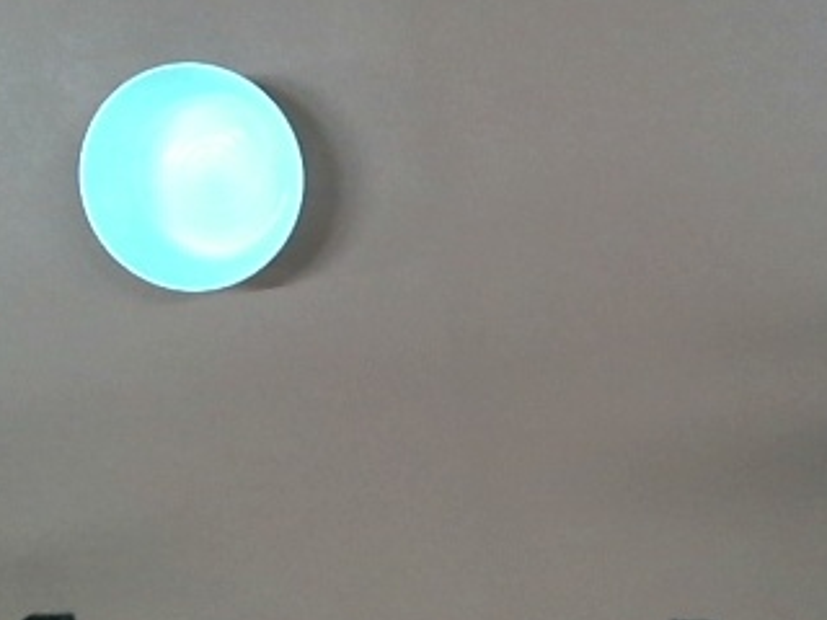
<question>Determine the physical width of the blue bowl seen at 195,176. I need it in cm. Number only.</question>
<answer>12.2</answer>
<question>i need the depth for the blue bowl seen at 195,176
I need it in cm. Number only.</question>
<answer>56.5</answer>
